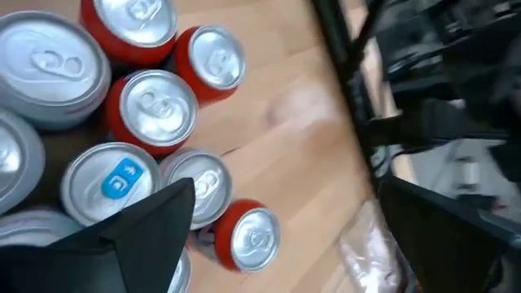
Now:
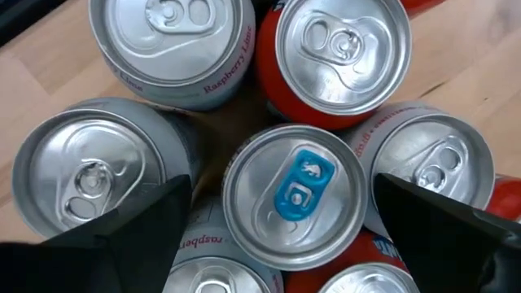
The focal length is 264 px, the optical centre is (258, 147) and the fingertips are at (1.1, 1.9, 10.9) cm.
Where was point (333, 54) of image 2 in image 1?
[155, 111]
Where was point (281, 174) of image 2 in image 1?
[109, 170]
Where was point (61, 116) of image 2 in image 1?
out of view
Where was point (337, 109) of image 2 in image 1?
[152, 141]
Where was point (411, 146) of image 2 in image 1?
[193, 168]
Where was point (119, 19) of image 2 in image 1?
[6, 51]
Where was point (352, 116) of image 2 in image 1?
[160, 147]
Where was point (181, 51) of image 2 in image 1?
[53, 85]
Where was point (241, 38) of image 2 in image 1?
[99, 88]
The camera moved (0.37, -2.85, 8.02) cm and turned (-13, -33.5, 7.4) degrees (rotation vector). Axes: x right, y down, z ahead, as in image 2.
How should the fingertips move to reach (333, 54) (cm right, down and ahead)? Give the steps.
In image 1: (155, 111)
Lens distortion: small
With the camera's turn undone = (155, 111) rotated by (13, 33.5, -7.4) degrees = (306, 53)
Parallax in x = 306 − 333 = -27 px
Pixels from centre = 306 − 258 = 48 px
Depth = (focal length × move right − pixels from centre × move ahead) / parallax = (264 × 0.37 − 48 × 8.02) / (-27) = (97.68 − 384.96) / (-27) = -287.28 / (-27) = 10.6 cm
Right of the camera = (x − centre x) × depth / focal length = (333 − 258) × 10.6 / 264 = 3.0 cm
Down from the camera = (y − centre y) × depth / focal length = (54 − 147) × 10.6 / 264 = -3.7 cm
From the fingertips = (right, down, depth) − fingertips = (3.0, -3.7, 10.6) − (1.1, 1.9, 10.9) = (1.9, -5.6, -0.3) cm
Between the fingers? no
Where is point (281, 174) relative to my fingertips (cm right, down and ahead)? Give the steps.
In image 1: (109, 170)
Lens distortion: small
With the camera's turn undone = (109, 170) rotated by (13, 33.5, -7.4) degrees = (277, 116)
Parallax in y = 116 − 174 = -58 px
Pixels from centre = 116 − 147 = -31 px
Depth = (focal length × move down − pixels from centre × move ahead) / parallax = (264 × (-2.85) − (-31) × 8.02) / (-58) = (-752.4 − (-248.62)) / (-58) = -503.78 / (-58) = 8.7 cm
Right of the camera = (x − centre x) × depth / focal length = (281 − 258) × 8.7 / 264 = 0.8 cm
Down from the camera = (y − centre y) × depth / focal length = (174 − 147) × 8.7 / 264 = 0.9 cm
From the fingertips = (right, down, depth) − fingertips = (0.8, 0.9, 8.7) − (1.1, 1.9, 10.9) = (-0.3, -1.0, -2.2) cm
Between the fingers? maybe
